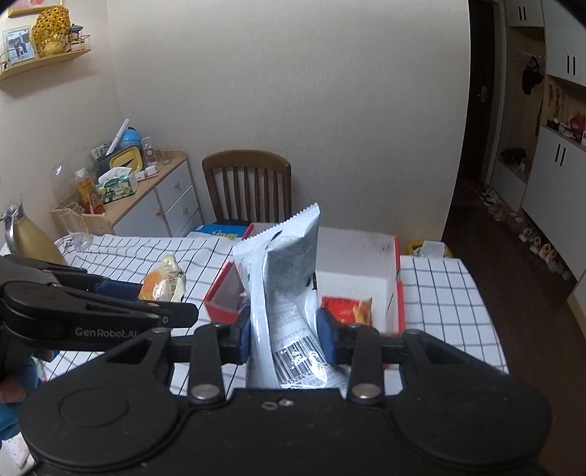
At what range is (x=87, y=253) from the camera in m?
0.668

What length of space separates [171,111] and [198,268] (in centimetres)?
90.3

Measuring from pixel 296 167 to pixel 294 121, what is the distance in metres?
0.215

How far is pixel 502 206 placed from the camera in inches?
77.68

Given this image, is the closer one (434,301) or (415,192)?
(434,301)

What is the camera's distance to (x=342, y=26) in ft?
2.511

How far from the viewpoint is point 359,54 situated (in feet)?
2.721

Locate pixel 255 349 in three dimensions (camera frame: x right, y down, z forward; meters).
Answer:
(-0.014, 0.043, 0.113)

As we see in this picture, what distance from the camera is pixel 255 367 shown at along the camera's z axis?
0.111 metres

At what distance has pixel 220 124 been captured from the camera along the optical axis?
1.095 metres

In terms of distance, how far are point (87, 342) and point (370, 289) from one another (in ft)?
1.594

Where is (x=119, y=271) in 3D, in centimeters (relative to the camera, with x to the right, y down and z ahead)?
(-42.7, 5.5, 60.0)

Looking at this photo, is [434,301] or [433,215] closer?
[434,301]

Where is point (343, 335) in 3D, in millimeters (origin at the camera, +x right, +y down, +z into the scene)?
(21, 32, 98)

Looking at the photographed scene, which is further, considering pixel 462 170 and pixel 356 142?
pixel 462 170

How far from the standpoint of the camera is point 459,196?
2.264 metres

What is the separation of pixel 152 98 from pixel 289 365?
135.3 cm

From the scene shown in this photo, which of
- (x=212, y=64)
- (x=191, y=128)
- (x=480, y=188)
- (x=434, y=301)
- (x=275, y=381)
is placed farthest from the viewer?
(x=480, y=188)

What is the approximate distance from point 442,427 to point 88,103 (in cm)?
140.2

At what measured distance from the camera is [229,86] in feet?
3.220

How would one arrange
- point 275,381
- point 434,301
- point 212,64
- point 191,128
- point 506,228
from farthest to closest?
point 506,228 > point 191,128 > point 212,64 > point 434,301 > point 275,381

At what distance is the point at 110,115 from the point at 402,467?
4.867 feet

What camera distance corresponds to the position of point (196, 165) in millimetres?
1234
